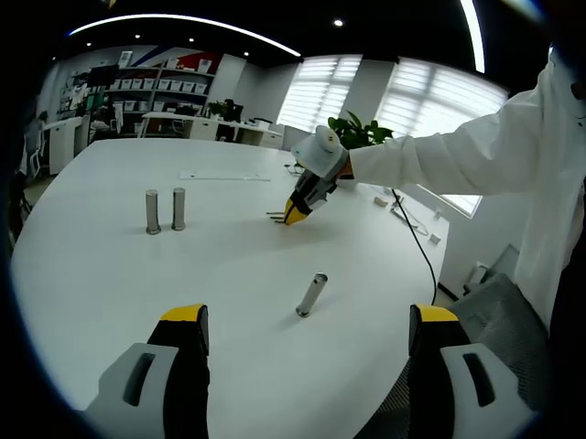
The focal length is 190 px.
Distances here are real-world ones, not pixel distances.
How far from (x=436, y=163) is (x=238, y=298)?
0.349 meters

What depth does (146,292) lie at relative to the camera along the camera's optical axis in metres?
0.151

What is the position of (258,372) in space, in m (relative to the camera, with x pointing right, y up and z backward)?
(-0.044, -0.138, -0.136)

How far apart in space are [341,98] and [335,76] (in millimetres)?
591

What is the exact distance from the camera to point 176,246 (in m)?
0.231

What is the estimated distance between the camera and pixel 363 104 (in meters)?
2.460

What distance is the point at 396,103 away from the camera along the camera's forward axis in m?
2.134

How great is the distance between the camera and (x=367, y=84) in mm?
2345

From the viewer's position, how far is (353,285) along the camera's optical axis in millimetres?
298

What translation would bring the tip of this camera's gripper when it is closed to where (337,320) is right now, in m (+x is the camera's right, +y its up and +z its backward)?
(0.036, -0.066, -0.110)

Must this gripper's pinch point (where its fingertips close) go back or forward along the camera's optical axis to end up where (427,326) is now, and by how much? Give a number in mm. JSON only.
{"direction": "back", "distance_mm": 41}

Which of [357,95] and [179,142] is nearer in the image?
[179,142]

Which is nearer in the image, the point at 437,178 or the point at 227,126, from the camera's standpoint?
the point at 437,178

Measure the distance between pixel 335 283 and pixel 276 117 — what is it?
4.533 m

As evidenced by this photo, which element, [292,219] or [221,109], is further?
[221,109]

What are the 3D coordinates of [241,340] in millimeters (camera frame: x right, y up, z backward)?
(-65, -117, -161)

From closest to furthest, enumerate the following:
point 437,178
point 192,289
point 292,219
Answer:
point 192,289
point 437,178
point 292,219

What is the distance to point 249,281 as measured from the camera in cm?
23.6

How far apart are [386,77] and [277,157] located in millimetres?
2508

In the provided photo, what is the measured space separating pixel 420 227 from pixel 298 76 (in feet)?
14.215

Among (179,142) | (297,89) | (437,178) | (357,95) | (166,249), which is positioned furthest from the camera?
(297,89)

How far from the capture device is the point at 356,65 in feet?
8.137

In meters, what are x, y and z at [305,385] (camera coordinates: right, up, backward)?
(-0.001, -0.155, -0.137)

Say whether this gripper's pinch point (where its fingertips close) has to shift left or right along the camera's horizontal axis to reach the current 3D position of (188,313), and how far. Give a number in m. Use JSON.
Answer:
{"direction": "left", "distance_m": 0.065}

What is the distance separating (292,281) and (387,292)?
176mm

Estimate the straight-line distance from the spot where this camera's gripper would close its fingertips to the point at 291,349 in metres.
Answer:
0.094

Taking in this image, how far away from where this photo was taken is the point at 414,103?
6.443 feet
